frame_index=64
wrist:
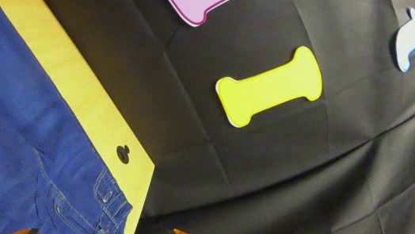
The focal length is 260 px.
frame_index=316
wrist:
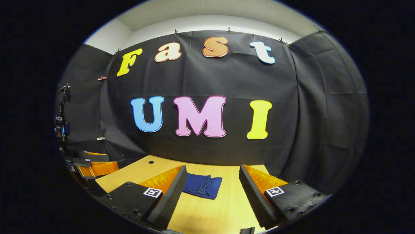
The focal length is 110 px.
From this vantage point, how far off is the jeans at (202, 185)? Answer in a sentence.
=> The picture puts the jeans at (202, 185) at a depth of 517 mm.
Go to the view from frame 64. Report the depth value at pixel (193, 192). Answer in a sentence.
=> The distance between the camera and pixel (193, 192) comes out to 838 mm.
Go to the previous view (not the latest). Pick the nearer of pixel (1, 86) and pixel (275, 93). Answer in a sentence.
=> Comparing pixel (1, 86) and pixel (275, 93), the smaller distance from the camera belongs to pixel (1, 86).
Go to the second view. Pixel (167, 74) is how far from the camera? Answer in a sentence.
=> Pixel (167, 74) appears at a camera distance of 739 mm.
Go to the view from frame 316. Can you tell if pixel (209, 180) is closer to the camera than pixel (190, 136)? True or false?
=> True
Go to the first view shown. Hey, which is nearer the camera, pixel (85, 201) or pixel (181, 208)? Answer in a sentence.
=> Measured from the camera, the closer of pixel (85, 201) and pixel (181, 208) is pixel (85, 201).
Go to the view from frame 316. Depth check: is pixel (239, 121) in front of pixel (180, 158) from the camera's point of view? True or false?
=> True
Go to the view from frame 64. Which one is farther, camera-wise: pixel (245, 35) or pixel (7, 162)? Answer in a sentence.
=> As for pixel (245, 35) and pixel (7, 162), the farther away is pixel (245, 35).
